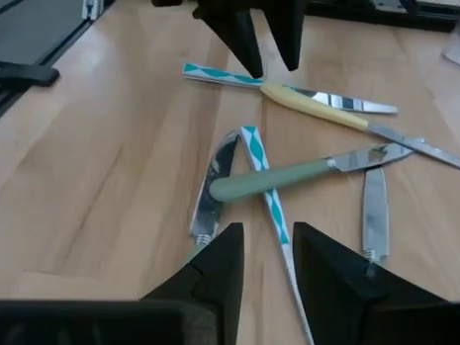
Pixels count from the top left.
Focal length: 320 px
three-part fingertip move to the yellow-handled knife @ (279,93): 3.3 cm right; 2.4 cm up; 23.5 cm forward
the blue-patterned knife @ (196,72) from gripper fingertips: 27.1 cm
jaw tips to the green-handled knife @ (230,188) forward along the tool axis: 10.3 cm
the green-handled knife @ (230,188) offset from gripper (L/R): 1.4 cm left
